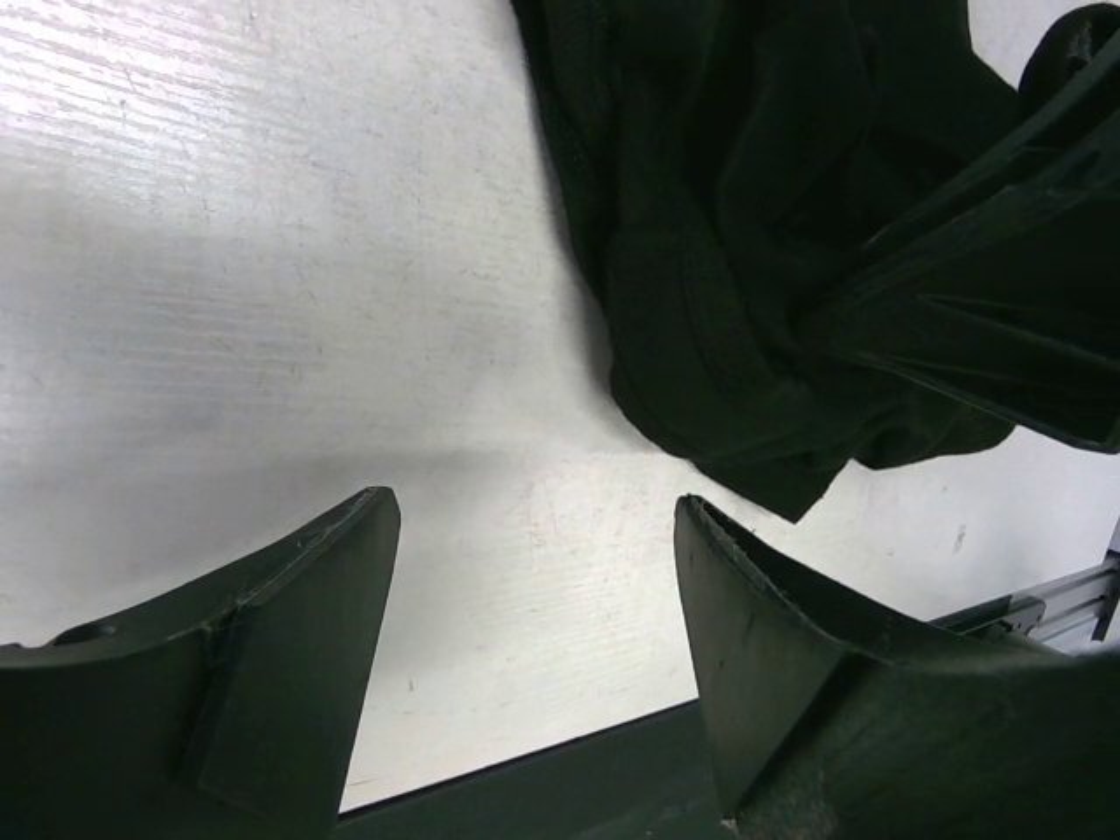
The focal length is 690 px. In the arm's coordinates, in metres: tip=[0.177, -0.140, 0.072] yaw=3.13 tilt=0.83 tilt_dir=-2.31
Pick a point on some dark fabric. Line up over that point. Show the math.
Dark fabric: at (737, 144)
Spot straight below the gripper: (415, 436)
Gap right in the image: about 0.085 m
Gap up in the image: about 0.080 m
Image right, in the arm's axes = (cos(yaw), sin(yaw)) = (cos(3.13), sin(3.13)) = (-1.000, 0.012)
Image up, in the arm's axes = (-sin(yaw), cos(yaw)) = (-0.012, -1.000)
Move = gap right * image right + gap up * image up = 0.085 * (-1.000, 0.012) + 0.080 * (-0.012, -1.000) = (-0.086, -0.079) m
Goal = tip + move = (0.177, -0.140) + (-0.086, -0.079) = (0.091, -0.219) m
Distance to move = sqrt((-0.086)^2 + (-0.079)^2) = 0.117 m
Already lined up (within 0.02 m)? 0.117 >= 0.02, so no
